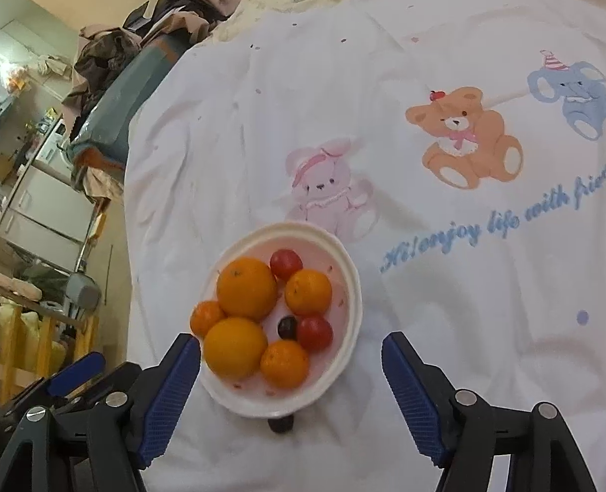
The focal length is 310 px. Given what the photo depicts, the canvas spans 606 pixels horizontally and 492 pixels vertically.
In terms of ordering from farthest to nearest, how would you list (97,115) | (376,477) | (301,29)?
1. (301,29)
2. (97,115)
3. (376,477)

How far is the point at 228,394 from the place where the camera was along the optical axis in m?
0.27

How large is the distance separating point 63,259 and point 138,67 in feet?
6.82

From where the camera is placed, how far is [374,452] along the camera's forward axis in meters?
0.19

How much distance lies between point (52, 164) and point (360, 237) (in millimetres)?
2793

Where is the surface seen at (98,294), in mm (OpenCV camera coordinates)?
(-1290, 296, 1610)

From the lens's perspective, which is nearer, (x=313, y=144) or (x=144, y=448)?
(x=144, y=448)

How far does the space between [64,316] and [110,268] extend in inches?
22.81

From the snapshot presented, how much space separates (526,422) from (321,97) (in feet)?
1.40

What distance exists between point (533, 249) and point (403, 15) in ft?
1.43

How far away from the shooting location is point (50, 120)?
78.89 inches

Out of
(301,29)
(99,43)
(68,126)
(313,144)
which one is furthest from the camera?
(68,126)

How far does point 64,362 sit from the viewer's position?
135.7 centimetres

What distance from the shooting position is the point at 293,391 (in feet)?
0.81

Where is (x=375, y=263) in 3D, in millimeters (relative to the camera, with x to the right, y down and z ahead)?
(64, 15, 268)

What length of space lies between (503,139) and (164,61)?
803 mm

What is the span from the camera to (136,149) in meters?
0.48

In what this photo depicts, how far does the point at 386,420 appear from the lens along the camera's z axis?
0.20 meters

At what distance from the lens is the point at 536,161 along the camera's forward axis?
211 millimetres

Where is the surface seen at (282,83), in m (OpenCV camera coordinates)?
(-0.032, -0.269, 0.455)

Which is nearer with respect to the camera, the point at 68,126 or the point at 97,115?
the point at 97,115

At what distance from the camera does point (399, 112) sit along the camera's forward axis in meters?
0.31
